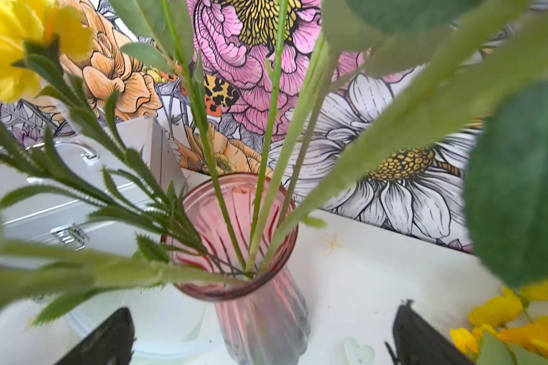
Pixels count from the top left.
Query: Suppose someone insists the ruffled bloom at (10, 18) is not farther from the camera than the vase. Are they right or wrong?
Result: right
Query: If the photo is flipped horizontally, on which side of the vase would the ruffled bloom appear: right or left?
Result: right
Query: Is the gripper's horizontal pixel coordinate larger or smaller than the ruffled bloom's, when x is measured from the left edge of the camera image?
Result: larger
Query: Which direction should the vase be pushed, toward the camera or away from the camera, so it ends up the same distance from the lens as the ruffled bloom?
Result: toward the camera
